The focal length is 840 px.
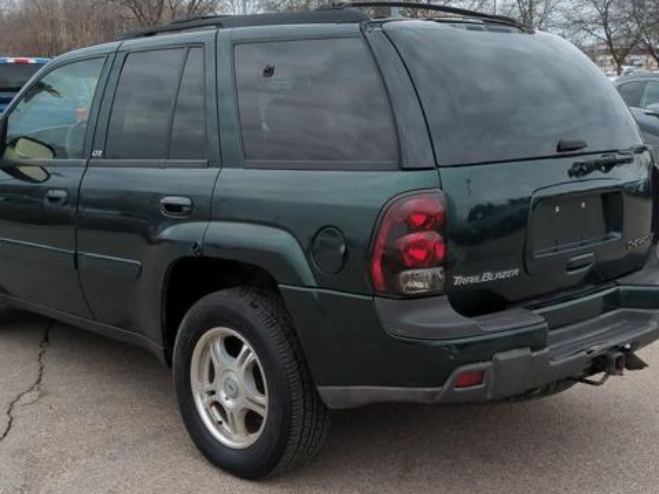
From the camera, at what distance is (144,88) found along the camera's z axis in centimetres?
401

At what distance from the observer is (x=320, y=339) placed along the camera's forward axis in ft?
10.2

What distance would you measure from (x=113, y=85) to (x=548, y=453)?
8.90 ft

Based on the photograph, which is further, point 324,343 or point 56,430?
point 56,430

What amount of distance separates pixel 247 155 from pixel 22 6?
70.4 m

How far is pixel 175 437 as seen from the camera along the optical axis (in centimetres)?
396

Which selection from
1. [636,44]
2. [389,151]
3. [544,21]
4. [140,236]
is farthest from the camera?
[636,44]

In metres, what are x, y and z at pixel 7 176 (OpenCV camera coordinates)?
(-1.82, -0.40, 4.72)

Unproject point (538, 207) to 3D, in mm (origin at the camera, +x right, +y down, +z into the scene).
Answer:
(795, -148, 3213)

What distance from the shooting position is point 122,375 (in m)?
4.83

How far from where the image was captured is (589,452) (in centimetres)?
376

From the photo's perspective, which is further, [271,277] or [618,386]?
[618,386]

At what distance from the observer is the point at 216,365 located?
142 inches

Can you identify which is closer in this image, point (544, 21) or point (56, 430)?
point (56, 430)

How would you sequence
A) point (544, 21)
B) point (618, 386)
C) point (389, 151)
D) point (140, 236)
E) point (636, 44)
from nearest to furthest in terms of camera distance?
1. point (389, 151)
2. point (140, 236)
3. point (618, 386)
4. point (544, 21)
5. point (636, 44)

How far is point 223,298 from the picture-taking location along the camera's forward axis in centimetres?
344

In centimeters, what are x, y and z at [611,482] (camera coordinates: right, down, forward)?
(116, 97, 348)

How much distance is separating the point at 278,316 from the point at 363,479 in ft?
2.66

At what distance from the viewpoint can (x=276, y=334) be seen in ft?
10.7

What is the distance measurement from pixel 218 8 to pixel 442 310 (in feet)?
191

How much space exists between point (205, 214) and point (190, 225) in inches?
4.1

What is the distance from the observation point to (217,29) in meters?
3.76

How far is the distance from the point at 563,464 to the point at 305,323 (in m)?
1.38
